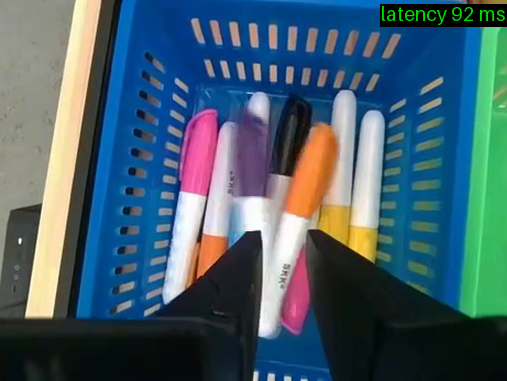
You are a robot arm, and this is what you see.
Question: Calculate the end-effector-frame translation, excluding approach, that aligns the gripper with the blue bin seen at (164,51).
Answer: Left: 1.7 inches, up: 2.3 inches

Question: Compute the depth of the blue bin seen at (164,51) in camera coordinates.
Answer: 5.3 inches

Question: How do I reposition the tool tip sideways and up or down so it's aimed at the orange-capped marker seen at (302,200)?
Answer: Right: 0.3 inches, up: 0.1 inches

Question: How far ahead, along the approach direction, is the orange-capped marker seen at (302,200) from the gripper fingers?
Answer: 1.3 inches

